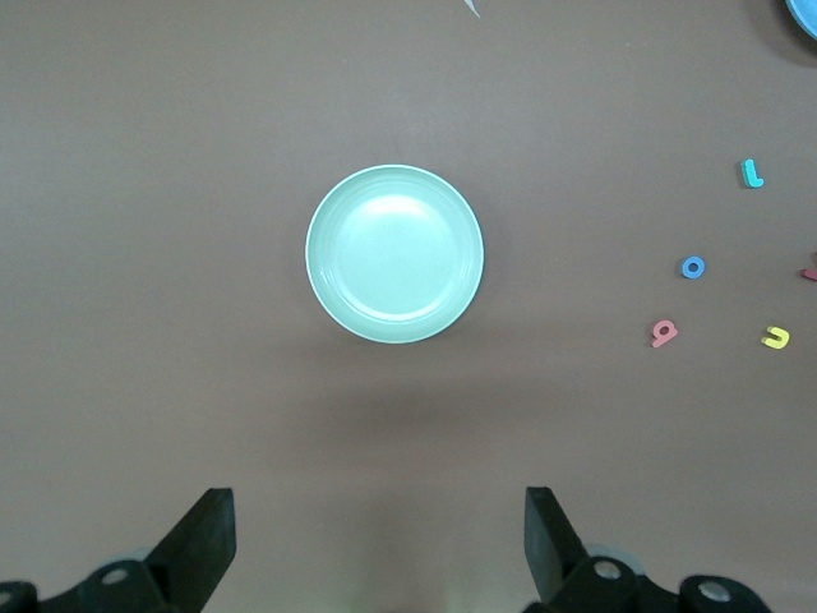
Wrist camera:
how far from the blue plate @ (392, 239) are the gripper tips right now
16.7 inches.
